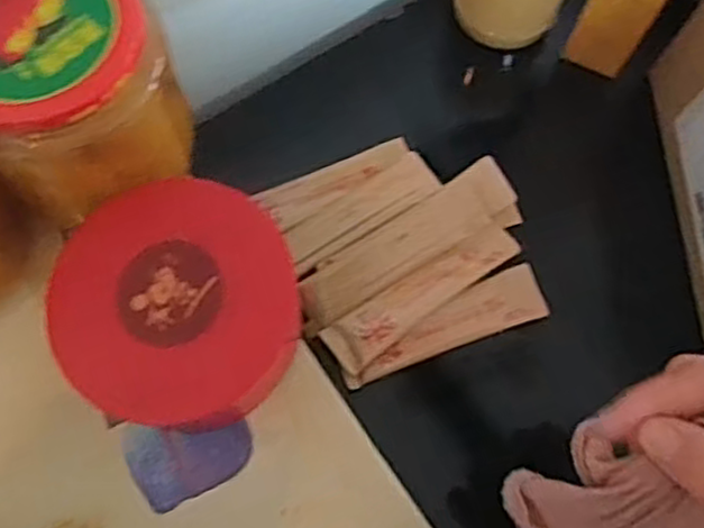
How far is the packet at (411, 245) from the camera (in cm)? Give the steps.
Edge pixels: (302, 297), (510, 186)
Actual size ≈ 14.1 cm
Apparent size = sqrt((510 - 302)^2 + (297 - 186)^2) = 236 px
Focal length ≈ 780 px
Distance from the camera = focal length * actual size / apparent size = 780 * 14.1 / 236 = 46.6 cm
